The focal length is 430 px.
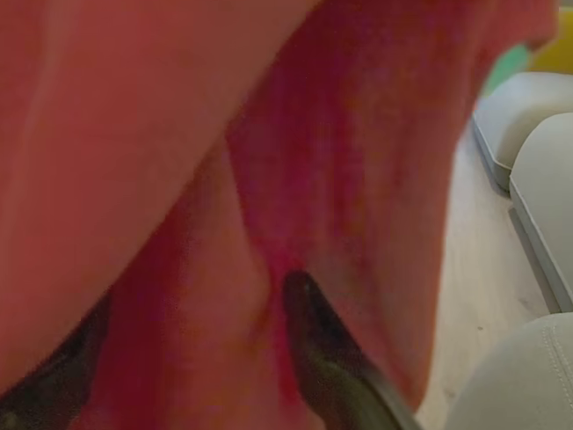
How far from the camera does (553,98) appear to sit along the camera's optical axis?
5.689 ft

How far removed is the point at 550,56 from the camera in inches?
100.48

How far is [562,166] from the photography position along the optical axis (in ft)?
4.059

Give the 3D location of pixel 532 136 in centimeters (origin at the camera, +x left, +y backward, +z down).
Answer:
(-75.6, -155.9, -24.6)

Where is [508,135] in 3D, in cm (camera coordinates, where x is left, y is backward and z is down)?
(-77.9, -176.6, -28.4)

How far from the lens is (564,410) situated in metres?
0.388

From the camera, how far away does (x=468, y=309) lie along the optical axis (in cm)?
110.0

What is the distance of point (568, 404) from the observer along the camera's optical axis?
1.282ft

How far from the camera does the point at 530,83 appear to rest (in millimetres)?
2037

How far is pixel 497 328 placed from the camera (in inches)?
41.00

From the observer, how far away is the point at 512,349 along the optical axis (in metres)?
0.498
